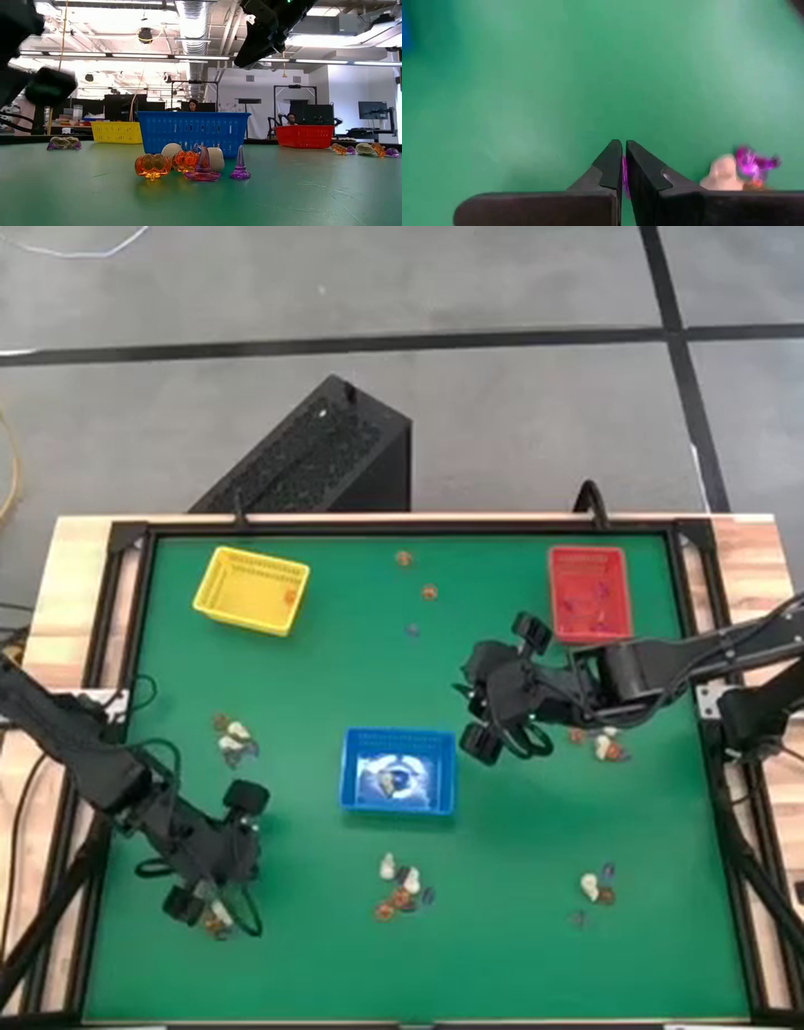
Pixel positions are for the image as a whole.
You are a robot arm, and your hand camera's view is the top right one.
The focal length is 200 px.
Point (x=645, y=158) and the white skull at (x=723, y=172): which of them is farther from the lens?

the white skull at (x=723, y=172)

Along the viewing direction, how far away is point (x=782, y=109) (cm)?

approx. 14.1 centimetres

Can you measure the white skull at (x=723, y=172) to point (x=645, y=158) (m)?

approx. 0.074 metres

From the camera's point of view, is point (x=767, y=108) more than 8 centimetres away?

yes

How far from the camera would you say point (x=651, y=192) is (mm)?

approx. 62 millimetres

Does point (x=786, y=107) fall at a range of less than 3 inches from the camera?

no

